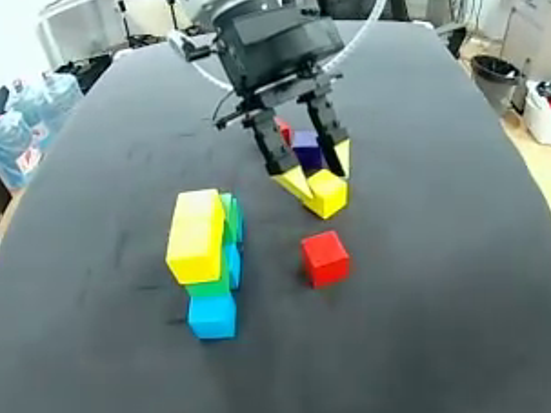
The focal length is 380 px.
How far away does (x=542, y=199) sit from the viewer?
36.0cm

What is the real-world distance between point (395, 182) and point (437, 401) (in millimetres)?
231

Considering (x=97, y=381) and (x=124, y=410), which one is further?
(x=97, y=381)

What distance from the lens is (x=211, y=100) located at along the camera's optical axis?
1.843ft

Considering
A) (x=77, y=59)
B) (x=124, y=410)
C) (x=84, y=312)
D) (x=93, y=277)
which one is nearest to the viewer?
(x=124, y=410)

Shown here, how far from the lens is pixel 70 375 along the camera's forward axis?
28.5cm

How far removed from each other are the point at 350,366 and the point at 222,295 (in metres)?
0.11

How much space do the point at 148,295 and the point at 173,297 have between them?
1.05 inches

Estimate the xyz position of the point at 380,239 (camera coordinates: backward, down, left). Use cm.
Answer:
(-34.4, 2.9, -9.7)

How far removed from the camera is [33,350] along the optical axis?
1.009 ft

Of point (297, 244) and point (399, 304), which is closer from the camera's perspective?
point (399, 304)

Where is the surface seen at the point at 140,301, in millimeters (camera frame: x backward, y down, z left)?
(-330, 81, 126)

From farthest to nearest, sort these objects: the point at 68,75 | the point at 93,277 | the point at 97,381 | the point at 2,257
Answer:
the point at 68,75 → the point at 2,257 → the point at 93,277 → the point at 97,381

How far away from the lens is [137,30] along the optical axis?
84.20 inches

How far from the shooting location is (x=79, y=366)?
0.29 m

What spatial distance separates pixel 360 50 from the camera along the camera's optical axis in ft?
2.11

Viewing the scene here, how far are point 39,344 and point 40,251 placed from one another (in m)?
0.13

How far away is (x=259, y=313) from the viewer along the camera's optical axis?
1.002 feet

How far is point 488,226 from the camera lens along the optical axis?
0.34 m

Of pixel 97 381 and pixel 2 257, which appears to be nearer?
pixel 97 381

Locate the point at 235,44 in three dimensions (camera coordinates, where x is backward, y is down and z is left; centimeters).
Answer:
(-29.4, -13.4, 3.5)

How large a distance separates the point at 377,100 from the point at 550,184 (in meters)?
1.39

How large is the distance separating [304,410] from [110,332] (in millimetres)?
188
